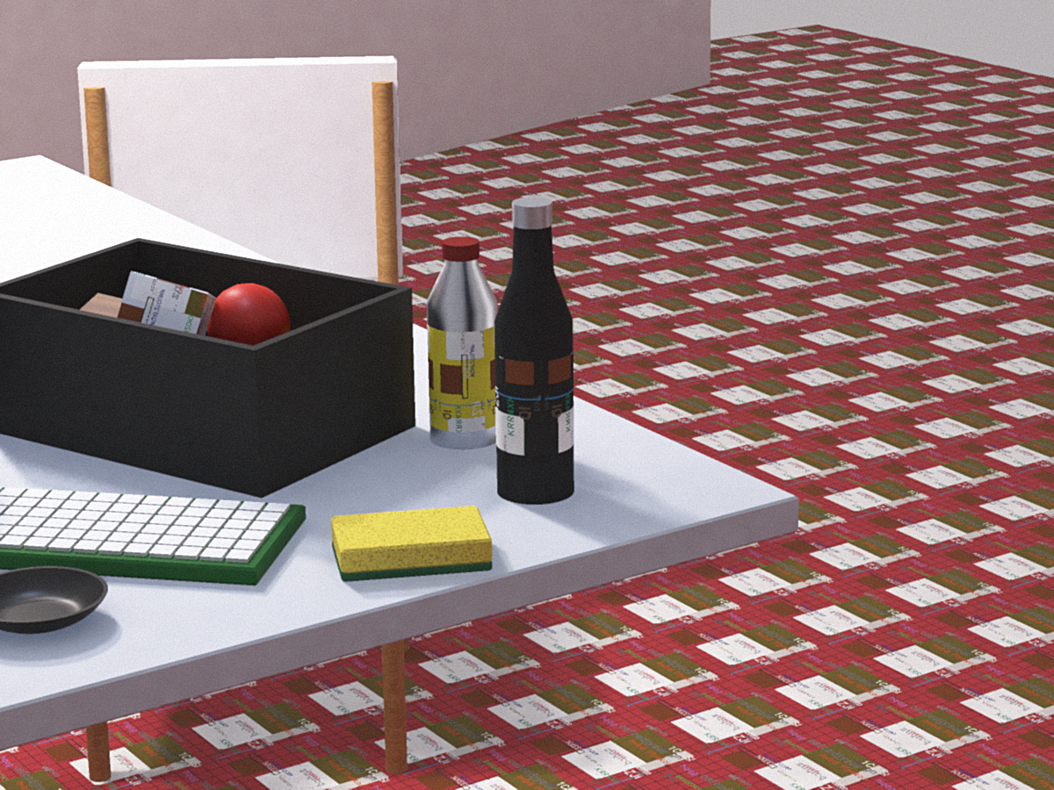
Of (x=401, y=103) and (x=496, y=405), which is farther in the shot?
(x=401, y=103)

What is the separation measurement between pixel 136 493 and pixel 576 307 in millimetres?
3338

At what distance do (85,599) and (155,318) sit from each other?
1.154ft

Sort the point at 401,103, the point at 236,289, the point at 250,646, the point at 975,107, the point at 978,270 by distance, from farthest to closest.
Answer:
1. the point at 975,107
2. the point at 401,103
3. the point at 978,270
4. the point at 236,289
5. the point at 250,646

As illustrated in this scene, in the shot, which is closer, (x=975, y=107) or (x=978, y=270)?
(x=978, y=270)

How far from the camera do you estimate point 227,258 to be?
7.413 ft

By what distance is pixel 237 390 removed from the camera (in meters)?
2.03

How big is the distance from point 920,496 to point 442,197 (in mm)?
2188

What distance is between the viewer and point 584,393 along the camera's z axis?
484.2 centimetres

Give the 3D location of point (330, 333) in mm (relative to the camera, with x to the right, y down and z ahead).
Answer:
(-154, -49, 2083)

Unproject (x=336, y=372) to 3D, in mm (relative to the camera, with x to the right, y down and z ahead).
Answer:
(-151, -18, 2099)

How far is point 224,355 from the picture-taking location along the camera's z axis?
2.03 meters

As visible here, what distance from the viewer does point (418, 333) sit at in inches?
96.49

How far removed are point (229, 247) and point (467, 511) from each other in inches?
34.50

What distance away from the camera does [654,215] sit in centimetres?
605.2

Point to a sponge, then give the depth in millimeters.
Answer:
(411, 543), 1886 millimeters

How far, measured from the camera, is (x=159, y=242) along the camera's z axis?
7.569 ft

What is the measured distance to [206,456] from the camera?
206.7 cm
